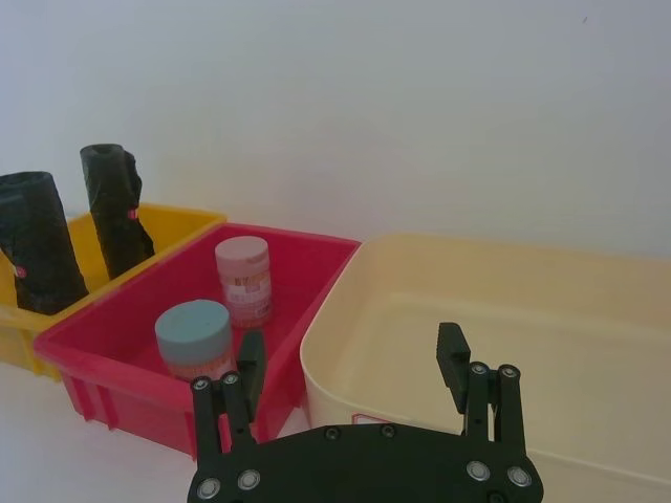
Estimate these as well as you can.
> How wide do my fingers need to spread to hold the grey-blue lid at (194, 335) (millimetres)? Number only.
47
